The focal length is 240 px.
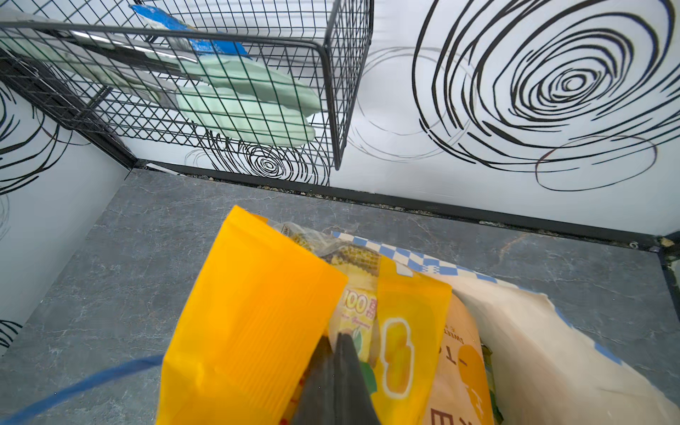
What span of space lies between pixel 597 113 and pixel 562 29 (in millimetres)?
119

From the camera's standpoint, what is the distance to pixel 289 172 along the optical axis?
0.55 m

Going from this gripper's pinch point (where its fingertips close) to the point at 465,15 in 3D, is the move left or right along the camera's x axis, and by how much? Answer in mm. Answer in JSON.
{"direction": "right", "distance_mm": 135}

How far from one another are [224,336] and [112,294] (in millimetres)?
584

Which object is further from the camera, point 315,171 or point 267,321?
point 315,171

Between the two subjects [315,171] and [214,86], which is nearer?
[214,86]

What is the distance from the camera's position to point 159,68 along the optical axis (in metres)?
0.16

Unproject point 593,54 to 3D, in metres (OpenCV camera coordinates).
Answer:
(0.260, -0.146, 0.236)

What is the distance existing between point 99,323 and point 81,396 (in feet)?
0.36

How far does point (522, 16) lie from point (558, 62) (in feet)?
0.22

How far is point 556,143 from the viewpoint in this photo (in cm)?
32.5

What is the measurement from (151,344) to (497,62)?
652 mm

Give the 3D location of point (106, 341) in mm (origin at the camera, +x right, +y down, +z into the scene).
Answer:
(-416, 225, 437)

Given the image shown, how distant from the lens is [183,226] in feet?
1.73

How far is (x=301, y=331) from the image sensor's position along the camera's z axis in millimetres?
79

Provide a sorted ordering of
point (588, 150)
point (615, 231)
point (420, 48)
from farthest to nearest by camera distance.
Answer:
point (615, 231), point (588, 150), point (420, 48)

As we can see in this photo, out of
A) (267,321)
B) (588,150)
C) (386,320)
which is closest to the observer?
(267,321)

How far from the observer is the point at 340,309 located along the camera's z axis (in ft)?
0.33

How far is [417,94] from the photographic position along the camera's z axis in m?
0.32

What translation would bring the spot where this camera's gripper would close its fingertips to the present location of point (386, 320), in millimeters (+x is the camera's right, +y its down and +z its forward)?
(24, -6, 8)

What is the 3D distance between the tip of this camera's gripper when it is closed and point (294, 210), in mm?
426

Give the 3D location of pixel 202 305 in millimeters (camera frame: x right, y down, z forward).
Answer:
(-43, 29, 80)

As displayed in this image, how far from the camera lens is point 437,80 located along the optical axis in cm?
30.0

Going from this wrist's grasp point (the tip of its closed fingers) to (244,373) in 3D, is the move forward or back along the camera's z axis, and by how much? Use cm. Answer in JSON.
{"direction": "back", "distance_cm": 2.0}

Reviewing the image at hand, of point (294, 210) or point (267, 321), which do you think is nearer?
point (267, 321)

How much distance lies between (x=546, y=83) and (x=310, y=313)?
355 millimetres

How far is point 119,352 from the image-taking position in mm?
426
